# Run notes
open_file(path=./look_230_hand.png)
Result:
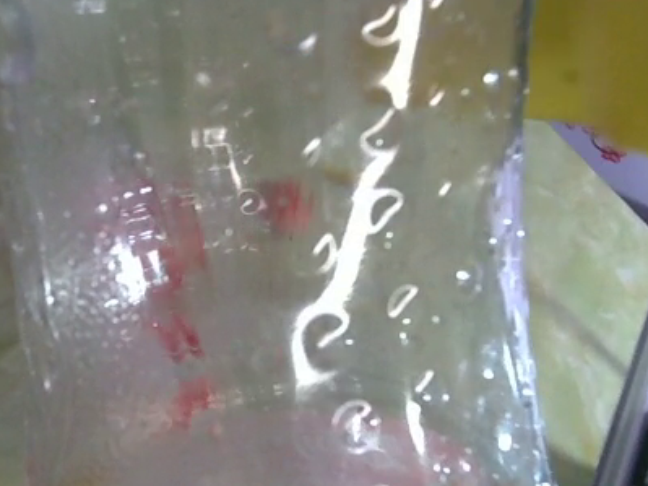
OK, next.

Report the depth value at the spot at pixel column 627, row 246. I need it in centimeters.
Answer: 55.4 cm from the camera.
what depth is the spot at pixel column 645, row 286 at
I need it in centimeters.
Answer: Around 54.4 cm.
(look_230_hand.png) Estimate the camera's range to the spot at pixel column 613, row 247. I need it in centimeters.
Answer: Roughly 54.3 cm.
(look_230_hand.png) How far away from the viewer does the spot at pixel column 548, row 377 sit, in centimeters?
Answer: The depth is 43.9 cm.
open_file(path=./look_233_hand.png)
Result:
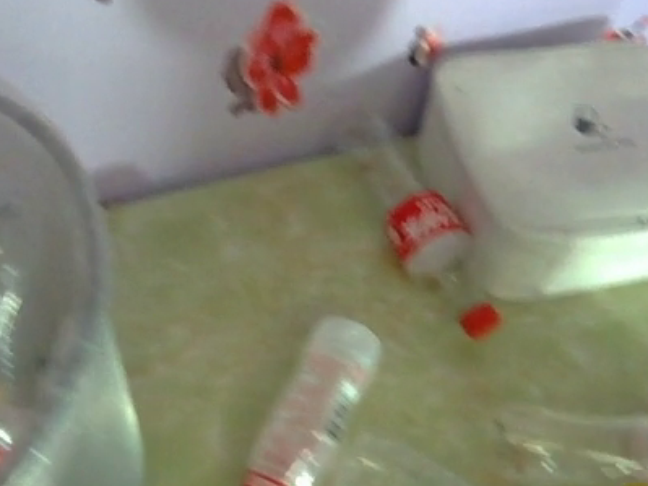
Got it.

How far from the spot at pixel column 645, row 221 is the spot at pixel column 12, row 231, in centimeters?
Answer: Just about 47.8 cm.
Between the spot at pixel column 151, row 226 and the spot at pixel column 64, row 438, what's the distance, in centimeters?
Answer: About 40.7 cm apart.
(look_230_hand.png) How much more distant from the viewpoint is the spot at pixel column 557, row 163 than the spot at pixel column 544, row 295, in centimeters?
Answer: The spot at pixel column 557, row 163 is farther by 8.2 cm.
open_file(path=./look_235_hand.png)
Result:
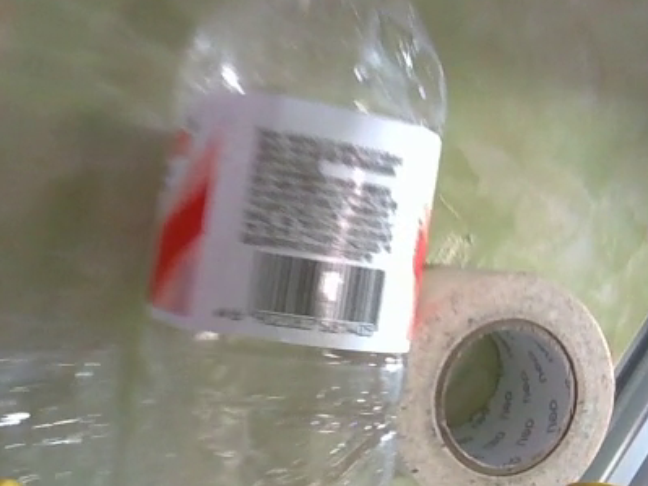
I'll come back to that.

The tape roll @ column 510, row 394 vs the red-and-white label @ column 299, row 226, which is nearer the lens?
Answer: It looks like the red-and-white label is nearer.
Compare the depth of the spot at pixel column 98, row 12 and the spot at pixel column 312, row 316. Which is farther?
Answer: I think the spot at pixel column 98, row 12.
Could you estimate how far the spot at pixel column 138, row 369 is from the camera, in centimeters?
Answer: 17.9 cm from the camera.
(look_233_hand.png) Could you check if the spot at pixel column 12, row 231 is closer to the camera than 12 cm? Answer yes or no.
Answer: No
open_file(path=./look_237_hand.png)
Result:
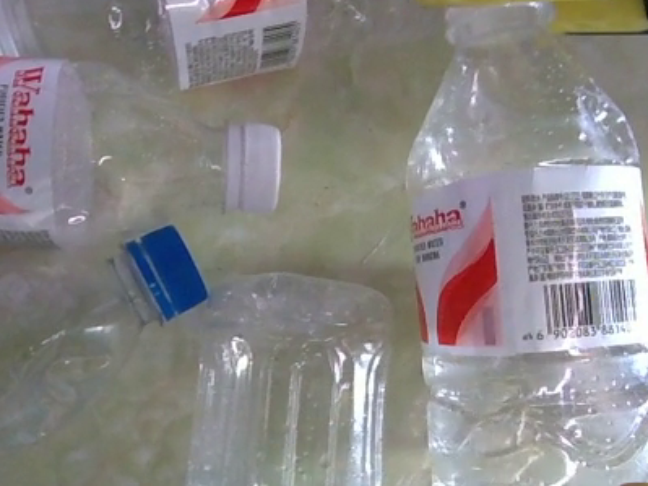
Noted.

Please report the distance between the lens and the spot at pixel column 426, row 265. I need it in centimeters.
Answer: About 19.2 cm.
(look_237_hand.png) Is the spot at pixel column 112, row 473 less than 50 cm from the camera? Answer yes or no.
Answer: Yes
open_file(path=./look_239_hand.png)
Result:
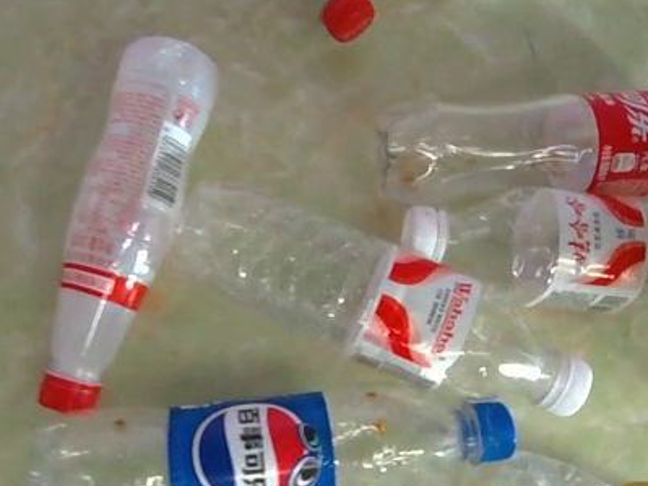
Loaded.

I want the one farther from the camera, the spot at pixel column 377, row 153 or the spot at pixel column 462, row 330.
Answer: The spot at pixel column 377, row 153 is deeper.
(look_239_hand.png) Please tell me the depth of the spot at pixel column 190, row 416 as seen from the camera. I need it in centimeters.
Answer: Around 29.5 cm.
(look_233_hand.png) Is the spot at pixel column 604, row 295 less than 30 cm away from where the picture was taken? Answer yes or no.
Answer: No
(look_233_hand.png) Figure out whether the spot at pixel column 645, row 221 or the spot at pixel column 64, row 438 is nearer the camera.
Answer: The spot at pixel column 64, row 438, by the look of it.
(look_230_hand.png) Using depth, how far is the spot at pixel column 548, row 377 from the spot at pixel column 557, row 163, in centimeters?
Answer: Roughly 20.2 cm in a straight line.
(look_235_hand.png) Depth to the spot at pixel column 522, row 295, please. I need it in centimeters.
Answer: Estimated at 17.2 cm.
